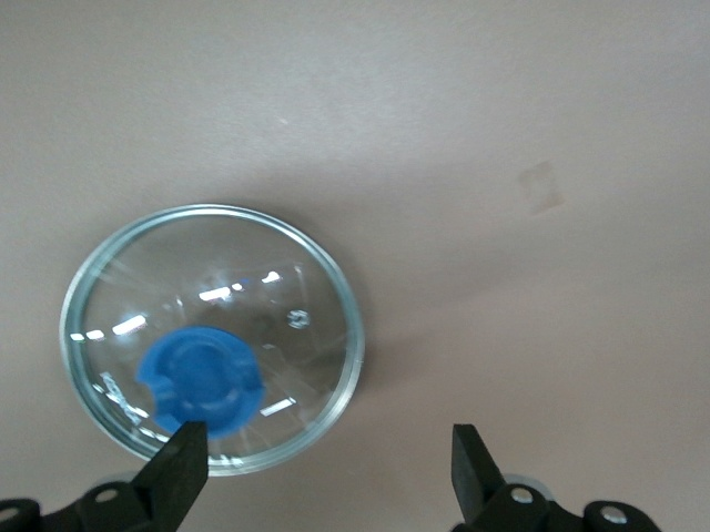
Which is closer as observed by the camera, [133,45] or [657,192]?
[133,45]

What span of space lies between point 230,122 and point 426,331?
0.564ft

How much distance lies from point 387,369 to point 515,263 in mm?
107

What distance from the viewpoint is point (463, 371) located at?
28.9cm

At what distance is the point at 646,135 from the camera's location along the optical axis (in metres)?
0.267

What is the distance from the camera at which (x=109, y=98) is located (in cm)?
22.3

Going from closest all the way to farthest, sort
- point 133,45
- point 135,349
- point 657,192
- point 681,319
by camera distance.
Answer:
point 133,45 < point 135,349 < point 657,192 < point 681,319

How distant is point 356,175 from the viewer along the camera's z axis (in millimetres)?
250

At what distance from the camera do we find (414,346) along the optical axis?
28.0 centimetres

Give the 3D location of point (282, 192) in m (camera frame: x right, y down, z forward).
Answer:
(-0.044, -0.045, 0.246)

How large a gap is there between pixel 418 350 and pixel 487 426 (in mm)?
80

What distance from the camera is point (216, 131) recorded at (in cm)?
23.4

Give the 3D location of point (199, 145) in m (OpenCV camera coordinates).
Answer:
(-0.087, -0.069, 0.235)

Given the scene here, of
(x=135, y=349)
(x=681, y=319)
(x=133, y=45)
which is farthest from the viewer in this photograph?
(x=681, y=319)

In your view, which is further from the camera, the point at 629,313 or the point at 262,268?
the point at 629,313

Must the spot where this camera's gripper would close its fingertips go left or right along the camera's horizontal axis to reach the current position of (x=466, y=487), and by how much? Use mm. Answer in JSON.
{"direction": "right", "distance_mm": 43}

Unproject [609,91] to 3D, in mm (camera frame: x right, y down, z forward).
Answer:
(152, -109, 258)

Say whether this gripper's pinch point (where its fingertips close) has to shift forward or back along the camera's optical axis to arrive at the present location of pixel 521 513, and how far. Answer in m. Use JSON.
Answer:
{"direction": "back", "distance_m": 0.066}

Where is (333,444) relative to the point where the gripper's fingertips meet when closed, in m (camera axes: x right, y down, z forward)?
(-0.007, 0.055, 0.125)

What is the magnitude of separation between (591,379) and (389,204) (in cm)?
19.5

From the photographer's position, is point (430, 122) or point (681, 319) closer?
point (430, 122)

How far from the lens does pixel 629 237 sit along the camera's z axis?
0.282 metres

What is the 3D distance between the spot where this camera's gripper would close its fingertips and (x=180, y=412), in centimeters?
9.2

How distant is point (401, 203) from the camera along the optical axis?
257 mm

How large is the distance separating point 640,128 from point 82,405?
1.233 feet

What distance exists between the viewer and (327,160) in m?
0.246

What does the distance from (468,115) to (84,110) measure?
20.9cm
